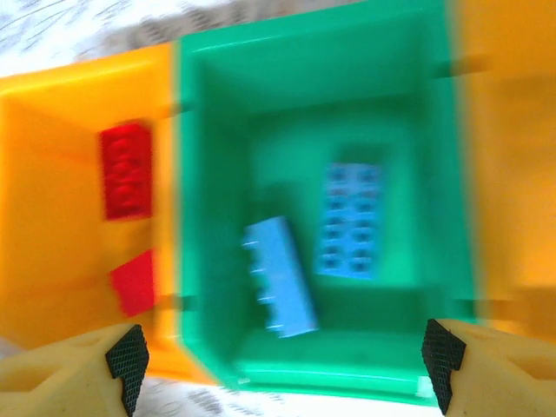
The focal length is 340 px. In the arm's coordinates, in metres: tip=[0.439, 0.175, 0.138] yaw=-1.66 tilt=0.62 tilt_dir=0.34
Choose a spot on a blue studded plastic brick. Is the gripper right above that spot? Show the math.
Blue studded plastic brick: pixel (284, 294)
Where the gripper would land: (337, 287)
Gap right in the picture ≈ -0.024 m
Gap up in the picture ≈ 0.000 m
Picture right, in the arm's axes = (cos(yaw), sin(yaw)) = (cos(-1.66), sin(-1.66)) = (-0.089, -0.996)
Picture up, in the arm's axes = (-sin(yaw), cos(yaw)) = (0.996, -0.089)
Move = gap right · picture right + gap up · picture up = -0.024 · (-0.089, -0.996) + 0.000 · (0.996, -0.089) = (0.002, 0.024) m
Target = tip + move = (0.439, 0.175) + (0.002, 0.024) = (0.441, 0.199) m
Distance to move = √(0.002² + 0.024²) = 0.024 m
Lined up (within 0.02 m)? 0.024 ≥ 0.02, so no
